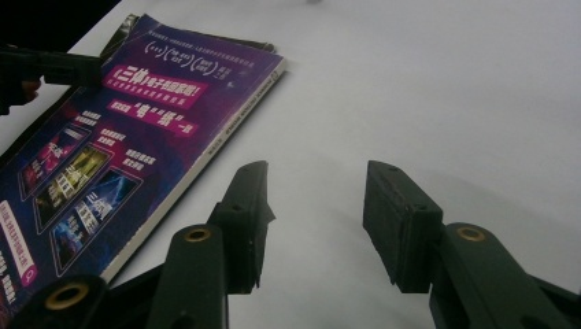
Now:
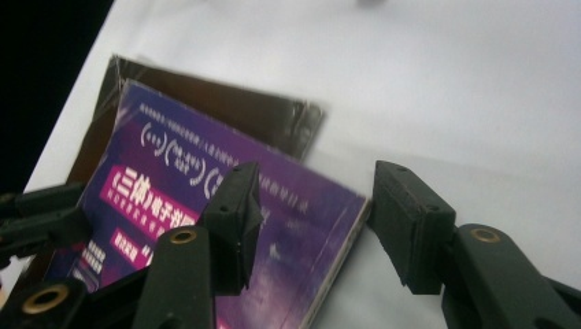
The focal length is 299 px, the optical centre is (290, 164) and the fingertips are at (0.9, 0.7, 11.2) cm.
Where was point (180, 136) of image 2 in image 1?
[178, 46]
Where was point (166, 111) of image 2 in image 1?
[170, 34]
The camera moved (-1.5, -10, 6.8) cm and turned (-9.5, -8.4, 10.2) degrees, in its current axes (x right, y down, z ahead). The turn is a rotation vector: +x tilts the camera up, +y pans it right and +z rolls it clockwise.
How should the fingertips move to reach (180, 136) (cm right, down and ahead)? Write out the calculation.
In image 1: (178, 46)
Lens distortion: small
With the camera's turn undone = (178, 46) rotated by (9.5, 8.4, -10.2) degrees = (195, 11)
Disparity in y = 11 - 136 = -125 px
Pixels from centre = 11 - 164 = -153 px
Depth = (focal length × move down - pixels from centre × move ahead) / disparity = (299 × (-10) - (-153) × 6.8) / (-125) = (-2990 - (-1040.4)) / (-125) = -1949.6 / (-125) = 15.6 cm
Right of the camera = (x - centre x) × depth / focal length = (180 - 290) × 15.6 / 299 = -5.7 cm
Down from the camera = (y - centre y) × depth / focal length = (136 - 164) × 15.6 / 299 = -1.5 cm
From the fingertips = (right, down, depth) - fingertips = (-5.7, -1.5, 15.6) - (0.9, 0.7, 11.2) = (-6.6, -2.2, 4.4) cm
Between the fingers? no
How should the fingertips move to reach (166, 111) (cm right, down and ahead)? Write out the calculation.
In image 1: (170, 34)
Lens distortion: small
With the camera's turn undone = (170, 34) rotated by (9.5, 8.4, -10.2) degrees = (185, 0)
Disparity in y = 0 - 111 = -111 px
Pixels from centre = 0 - 164 = -164 px
Depth = (focal length × move down - pixels from centre × move ahead) / disparity = (299 × (-10) - (-164) × 6.8) / (-111) = (-2990 - (-1115.2)) / (-111) = -1874.8 / (-111) = 16.9 cm
Right of the camera = (x - centre x) × depth / focal length = (166 - 290) × 16.9 / 299 = -7.0 cm
Down from the camera = (y - centre y) × depth / focal length = (111 - 164) × 16.9 / 299 = -3.0 cm
From the fingertips = (right, down, depth) - fingertips = (-7.0, -3.0, 16.9) - (0.9, 0.7, 11.2) = (-7.9, -3.7, 5.7) cm
Between the fingers? no
